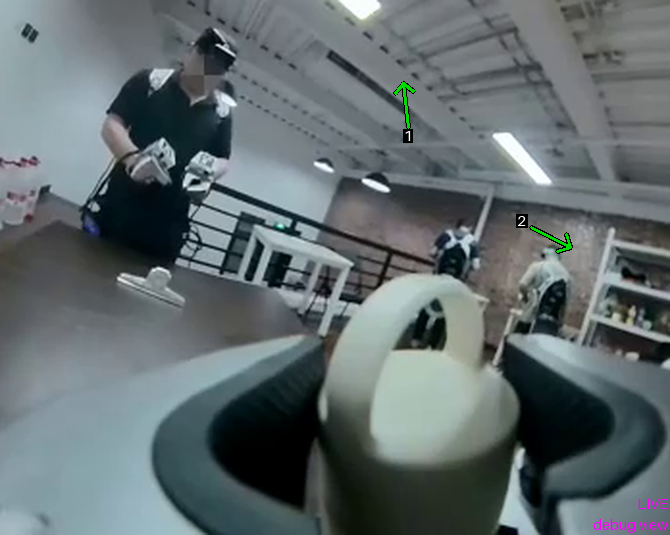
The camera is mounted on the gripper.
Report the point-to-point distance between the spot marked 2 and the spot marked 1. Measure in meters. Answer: 3.03
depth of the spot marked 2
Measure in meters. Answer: 3.01
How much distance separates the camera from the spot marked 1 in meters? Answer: 2.69
